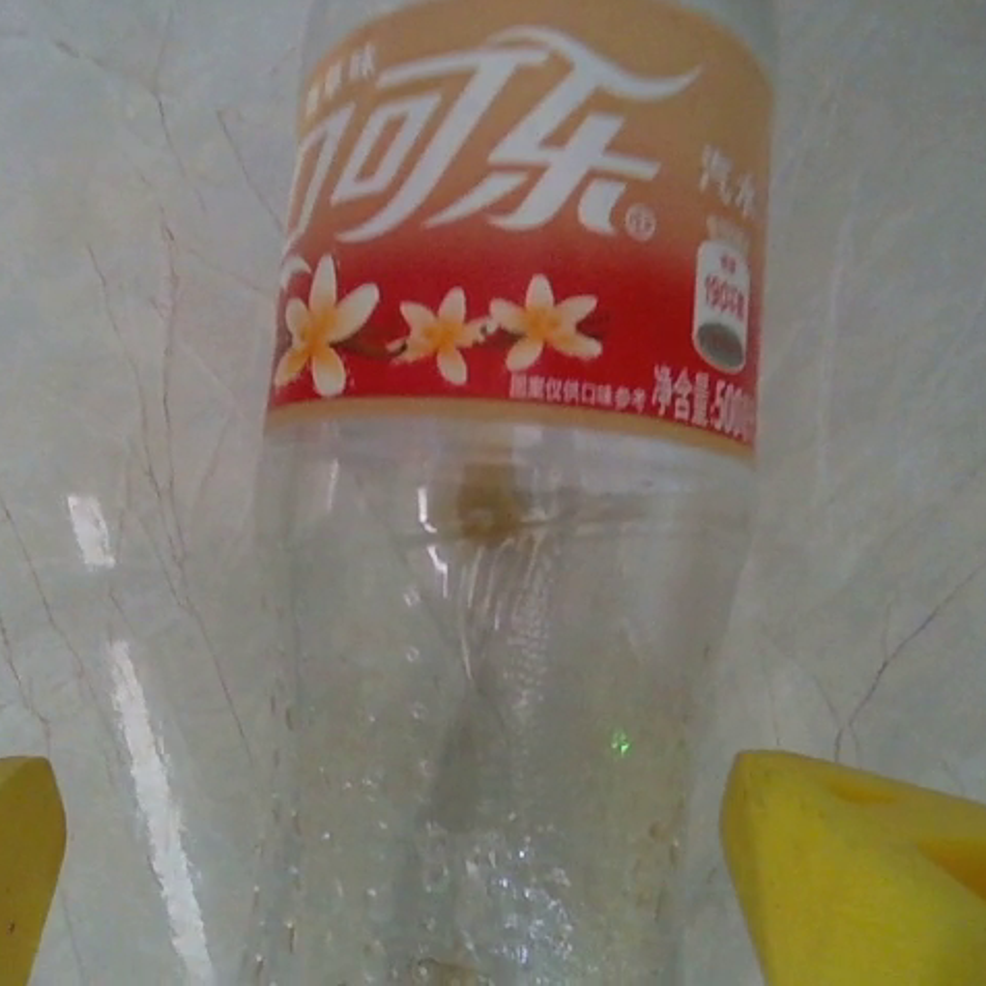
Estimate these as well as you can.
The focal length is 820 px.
Left or right of the claw is the red-and-orange label located at column 527, row 239?
right
Need depth of the red-and-orange label located at column 527, row 239 from the camera. Measure in inches. Number only.
3.1
